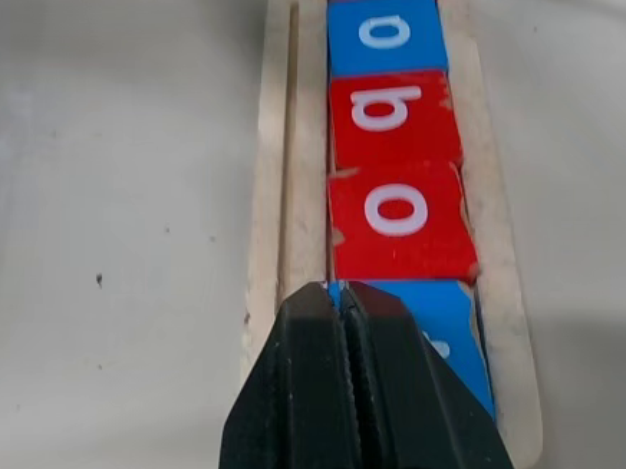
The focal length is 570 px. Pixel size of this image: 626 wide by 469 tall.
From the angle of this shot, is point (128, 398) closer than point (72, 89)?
Yes

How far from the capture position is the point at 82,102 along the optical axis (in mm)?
178

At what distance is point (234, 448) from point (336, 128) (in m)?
0.10

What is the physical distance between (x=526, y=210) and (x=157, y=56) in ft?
0.41

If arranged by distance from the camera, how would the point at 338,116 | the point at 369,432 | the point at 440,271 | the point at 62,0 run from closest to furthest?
the point at 369,432 < the point at 440,271 < the point at 338,116 < the point at 62,0

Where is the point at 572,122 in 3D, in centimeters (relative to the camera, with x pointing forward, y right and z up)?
(16.0, 7.1, 3.1)

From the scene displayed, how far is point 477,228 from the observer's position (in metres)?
0.14

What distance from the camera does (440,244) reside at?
12.9cm

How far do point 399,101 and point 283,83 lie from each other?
3.6 centimetres

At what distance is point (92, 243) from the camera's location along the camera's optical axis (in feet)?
0.49

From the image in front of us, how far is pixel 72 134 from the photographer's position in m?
0.17

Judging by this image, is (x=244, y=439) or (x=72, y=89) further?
(x=72, y=89)

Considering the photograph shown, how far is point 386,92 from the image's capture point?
0.15 m

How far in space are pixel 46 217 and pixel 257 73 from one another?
7.6 centimetres

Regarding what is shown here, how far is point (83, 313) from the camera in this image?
14.0 cm

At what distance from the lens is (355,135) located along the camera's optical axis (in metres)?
0.15

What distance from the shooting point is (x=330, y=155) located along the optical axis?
0.15 metres

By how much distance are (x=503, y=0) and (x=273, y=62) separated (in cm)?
7.9

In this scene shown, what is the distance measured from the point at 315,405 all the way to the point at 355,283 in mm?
34

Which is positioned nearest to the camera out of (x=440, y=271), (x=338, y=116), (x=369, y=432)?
(x=369, y=432)

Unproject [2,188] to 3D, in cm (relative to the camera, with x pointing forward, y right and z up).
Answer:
(16.4, -9.3, 1.4)

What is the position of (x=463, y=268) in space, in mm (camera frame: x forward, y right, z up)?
(125, 33, -8)

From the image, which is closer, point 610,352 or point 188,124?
point 610,352
